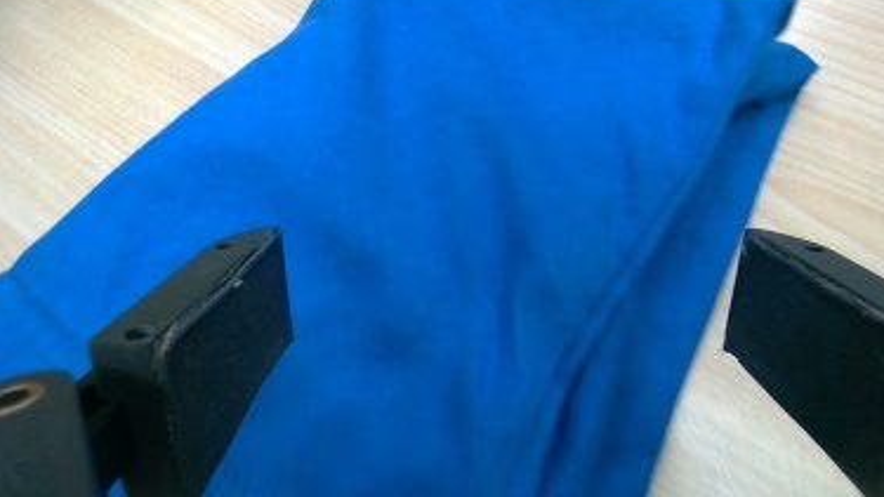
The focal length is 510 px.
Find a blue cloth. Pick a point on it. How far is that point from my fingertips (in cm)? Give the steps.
Where the fingertips would meet: at (499, 244), depth ≈ 11.2 cm
Blue cloth: at (479, 191), depth ≈ 15.2 cm
Ahead = object depth - fingertip depth = 15.2 - 11.2 = 4.0 cm
Right of the fingertips ≈ -0.3 cm
Down from the fingertips ≈ -1.3 cm
Distance = √(ahead² + right² + down²) = √(4.0² + (-0.3)² + (-1.3)²) = 4.2 cm
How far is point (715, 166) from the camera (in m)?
0.161
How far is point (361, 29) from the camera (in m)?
0.182
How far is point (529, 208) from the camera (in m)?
0.150
